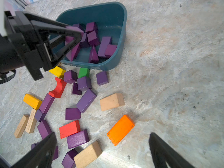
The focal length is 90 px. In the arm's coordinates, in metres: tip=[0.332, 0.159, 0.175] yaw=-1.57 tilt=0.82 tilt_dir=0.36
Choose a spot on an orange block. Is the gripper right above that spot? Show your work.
Orange block: at (120, 130)
Where the gripper would land: (126, 125)
Gap right in the picture ≈ -0.013 m
Gap up in the picture ≈ -0.011 m
Picture right, in the arm's axes = (cos(yaw), sin(yaw)) = (cos(-1.57), sin(-1.57)) = (0.001, -1.000)
Picture up, in the arm's axes = (-sin(yaw), cos(yaw)) = (1.000, 0.001)
Move = gap right · picture right + gap up · picture up = -0.013 · (0.001, -1.000) + (-0.011) · (1.000, 0.001) = (-0.011, 0.013) m
New position = tip + move = (0.332, 0.159) + (-0.011, 0.013) = (0.321, 0.172) m
Length of the move = √((-0.011)² + 0.013²) = 0.017 m
Lined up (within 0.02 m)? 0.017 < 0.02, so yes
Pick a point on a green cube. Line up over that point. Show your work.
Green cube: at (84, 72)
Where the gripper would land: (126, 125)
Gap right in the picture ≈ -0.122 m
Gap up in the picture ≈ 0.137 m
Picture right, in the arm's axes = (cos(yaw), sin(yaw)) = (cos(-1.57), sin(-1.57)) = (0.001, -1.000)
Picture up, in the arm's axes = (-sin(yaw), cos(yaw)) = (1.000, 0.001)
Move = gap right · picture right + gap up · picture up = -0.122 · (0.001, -1.000) + 0.137 · (1.000, 0.001) = (0.137, 0.122) m
New position = tip + move = (0.332, 0.159) + (0.137, 0.122) = (0.469, 0.281) m
Length of the move = √(0.137² + 0.122²) = 0.183 m
Already lined up (within 0.02 m)? 0.183 ≥ 0.02, so no
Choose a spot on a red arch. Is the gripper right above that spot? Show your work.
Red arch: at (58, 87)
Where the gripper would land: (126, 125)
Gap right in the picture ≈ -0.226 m
Gap up in the picture ≈ 0.101 m
Picture right, in the arm's axes = (cos(yaw), sin(yaw)) = (cos(-1.57), sin(-1.57)) = (0.001, -1.000)
Picture up, in the arm's axes = (-sin(yaw), cos(yaw)) = (1.000, 0.001)
Move = gap right · picture right + gap up · picture up = -0.226 · (0.001, -1.000) + 0.101 · (1.000, 0.001) = (0.101, 0.226) m
New position = tip + move = (0.332, 0.159) + (0.101, 0.226) = (0.433, 0.385) m
Length of the move = √(0.101² + 0.226²) = 0.248 m
Lined up (within 0.02 m)? 0.248 ≥ 0.02, so no
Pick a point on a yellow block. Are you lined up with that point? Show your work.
Yellow block: at (57, 71)
Where the gripper would land: (126, 125)
Gap right in the picture ≈ -0.232 m
Gap up in the picture ≈ 0.154 m
Picture right, in the arm's axes = (cos(yaw), sin(yaw)) = (cos(-1.57), sin(-1.57)) = (0.001, -1.000)
Picture up, in the arm's axes = (-sin(yaw), cos(yaw)) = (1.000, 0.001)
Move = gap right · picture right + gap up · picture up = -0.232 · (0.001, -1.000) + 0.154 · (1.000, 0.001) = (0.154, 0.232) m
New position = tip + move = (0.332, 0.159) + (0.154, 0.232) = (0.486, 0.391) m
Length of the move = √(0.154² + 0.232²) = 0.278 m
Lined up (within 0.02 m)? 0.278 ≥ 0.02, so no
